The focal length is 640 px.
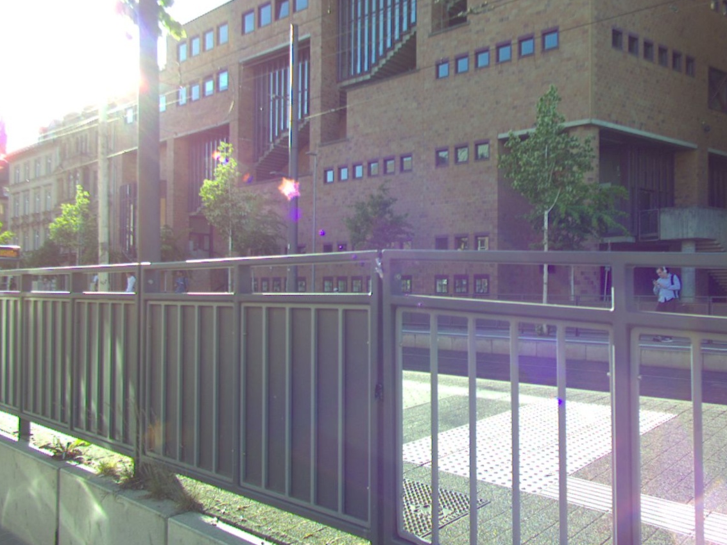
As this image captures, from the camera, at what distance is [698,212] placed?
2851 centimetres

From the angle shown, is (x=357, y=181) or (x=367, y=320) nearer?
(x=367, y=320)

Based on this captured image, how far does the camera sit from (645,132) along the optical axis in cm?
2935

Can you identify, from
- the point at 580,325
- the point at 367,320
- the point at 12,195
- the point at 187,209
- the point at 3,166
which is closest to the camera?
the point at 3,166

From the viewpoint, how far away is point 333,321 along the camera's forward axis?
20115 millimetres

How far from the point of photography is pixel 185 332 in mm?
20658

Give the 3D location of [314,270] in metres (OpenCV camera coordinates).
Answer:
(-2.65, -0.10, 35.20)

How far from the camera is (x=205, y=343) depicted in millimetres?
16254

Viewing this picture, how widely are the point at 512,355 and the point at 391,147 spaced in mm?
23792

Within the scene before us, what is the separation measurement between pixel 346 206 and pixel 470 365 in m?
26.8

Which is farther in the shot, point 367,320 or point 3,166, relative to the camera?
point 367,320

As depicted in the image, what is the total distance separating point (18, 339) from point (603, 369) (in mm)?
9332

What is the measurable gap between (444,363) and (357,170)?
1102 inches

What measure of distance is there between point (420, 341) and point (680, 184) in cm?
2455

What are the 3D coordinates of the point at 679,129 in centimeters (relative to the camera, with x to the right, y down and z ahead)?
(1553, -681, 3097)

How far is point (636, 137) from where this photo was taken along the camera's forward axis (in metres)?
29.5

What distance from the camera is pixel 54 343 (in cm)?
351

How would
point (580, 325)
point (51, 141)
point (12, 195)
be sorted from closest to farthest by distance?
1. point (580, 325)
2. point (51, 141)
3. point (12, 195)

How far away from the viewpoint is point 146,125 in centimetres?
313

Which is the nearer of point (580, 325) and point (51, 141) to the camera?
point (580, 325)

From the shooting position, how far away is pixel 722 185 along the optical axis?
35630 mm

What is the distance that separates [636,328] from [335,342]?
23.1 feet

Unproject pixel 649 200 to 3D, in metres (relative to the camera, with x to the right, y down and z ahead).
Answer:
(16.23, -3.98, 35.69)
